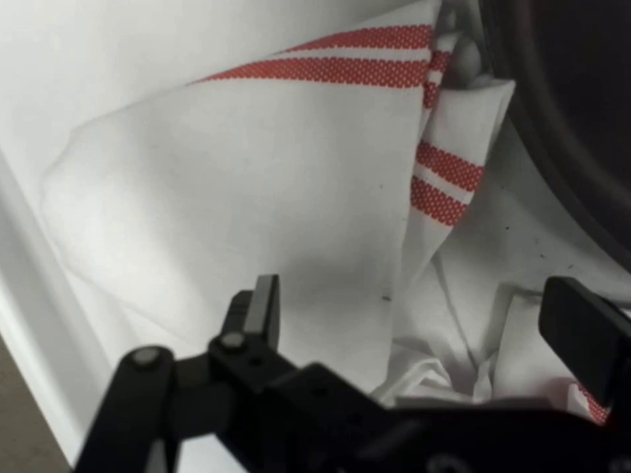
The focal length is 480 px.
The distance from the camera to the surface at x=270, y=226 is 18.3 centimeters.
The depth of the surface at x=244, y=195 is 18.5 centimeters.
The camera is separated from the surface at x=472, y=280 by 23.8 centimeters.
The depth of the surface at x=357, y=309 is 17.5 centimeters.
